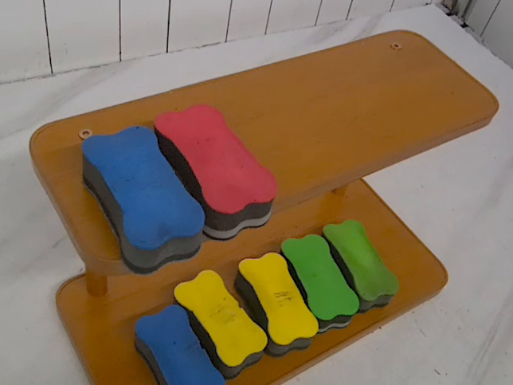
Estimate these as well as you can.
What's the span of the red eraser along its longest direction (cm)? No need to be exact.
7 cm
